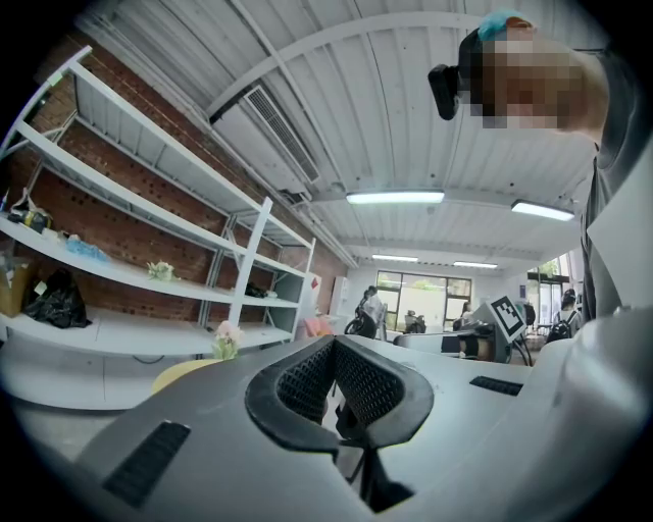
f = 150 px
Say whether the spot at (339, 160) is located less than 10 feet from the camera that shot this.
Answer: yep
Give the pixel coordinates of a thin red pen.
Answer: I can't find the thin red pen in this picture.
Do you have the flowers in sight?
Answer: yep
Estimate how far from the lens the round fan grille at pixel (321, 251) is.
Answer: I don't see any round fan grille in this image.
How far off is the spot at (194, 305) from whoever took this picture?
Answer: About 4.3 feet.
